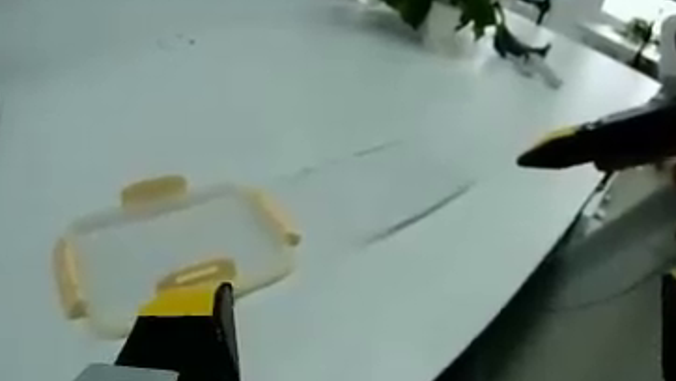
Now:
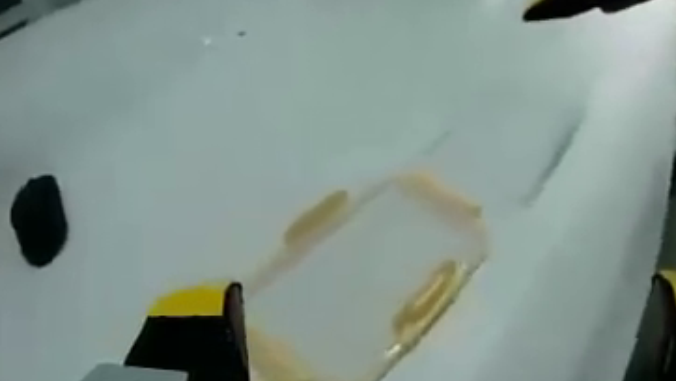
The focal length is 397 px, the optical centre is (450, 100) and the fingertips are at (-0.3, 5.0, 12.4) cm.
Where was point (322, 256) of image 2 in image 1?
[149, 226]
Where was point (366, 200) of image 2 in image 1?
[209, 197]
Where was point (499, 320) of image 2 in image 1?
[264, 332]
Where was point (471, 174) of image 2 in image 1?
[315, 208]
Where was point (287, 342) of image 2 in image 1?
[85, 273]
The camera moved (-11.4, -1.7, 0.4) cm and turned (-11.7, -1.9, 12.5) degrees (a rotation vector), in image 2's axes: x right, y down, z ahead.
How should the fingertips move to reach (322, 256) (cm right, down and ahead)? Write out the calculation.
Match in image 1: (149, 226)
Lens distortion: too large to triangulate
Depth by eye ~ 26.1 cm
Right of the camera ~ -9.3 cm
Down from the camera ~ 11.3 cm
Offset = (right, down, depth) - fingertips = (-9.3, 11.3, 26.1) - (-0.3, 5.0, 12.4) = (-9.0, 6.3, 13.7) cm
If I closed now, would that point be between the fingertips? no
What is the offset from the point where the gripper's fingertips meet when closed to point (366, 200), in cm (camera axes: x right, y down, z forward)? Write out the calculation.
Match in image 1: (209, 197)
Lens distortion: too large to triangulate
Depth by eye ~ 31.3 cm
Right of the camera ~ -6.9 cm
Down from the camera ~ 8.2 cm
Offset = (right, down, depth) - fingertips = (-6.9, 8.2, 31.3) - (-0.3, 5.0, 12.4) = (-6.6, 3.2, 18.9) cm
If I closed now, would that point be between the fingertips? no
